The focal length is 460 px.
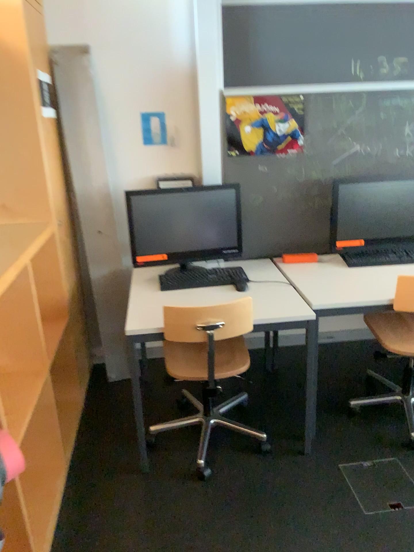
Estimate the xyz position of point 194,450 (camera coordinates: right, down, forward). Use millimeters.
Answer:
(-59, 886, 2244)

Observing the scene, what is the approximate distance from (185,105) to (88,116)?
553mm

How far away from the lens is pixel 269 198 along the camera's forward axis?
8.55 feet

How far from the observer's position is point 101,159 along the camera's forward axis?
8.50 ft

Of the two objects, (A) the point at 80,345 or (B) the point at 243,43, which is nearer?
(B) the point at 243,43

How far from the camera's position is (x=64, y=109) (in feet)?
8.15

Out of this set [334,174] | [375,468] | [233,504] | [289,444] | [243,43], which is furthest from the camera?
[334,174]

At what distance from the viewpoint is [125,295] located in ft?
8.80

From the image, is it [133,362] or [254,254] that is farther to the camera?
[254,254]

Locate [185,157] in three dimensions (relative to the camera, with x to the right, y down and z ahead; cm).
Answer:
(-12, -67, 274)

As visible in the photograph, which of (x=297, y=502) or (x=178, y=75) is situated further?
(x=178, y=75)

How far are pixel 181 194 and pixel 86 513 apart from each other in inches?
59.1

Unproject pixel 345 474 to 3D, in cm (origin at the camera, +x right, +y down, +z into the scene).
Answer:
(62, 91, 205)

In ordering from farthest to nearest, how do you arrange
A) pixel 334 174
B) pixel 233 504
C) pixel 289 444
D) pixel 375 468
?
pixel 334 174
pixel 289 444
pixel 375 468
pixel 233 504

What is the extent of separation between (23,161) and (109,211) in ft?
1.95

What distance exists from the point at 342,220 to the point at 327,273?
12.5 inches

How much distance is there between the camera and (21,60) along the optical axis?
80.0 inches

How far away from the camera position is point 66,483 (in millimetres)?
2053

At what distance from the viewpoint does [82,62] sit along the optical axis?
97.4 inches

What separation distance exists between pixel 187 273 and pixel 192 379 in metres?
0.61

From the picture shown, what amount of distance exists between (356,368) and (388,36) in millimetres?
1926

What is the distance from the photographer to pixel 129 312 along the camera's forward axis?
80.0 inches

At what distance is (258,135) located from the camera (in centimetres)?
248
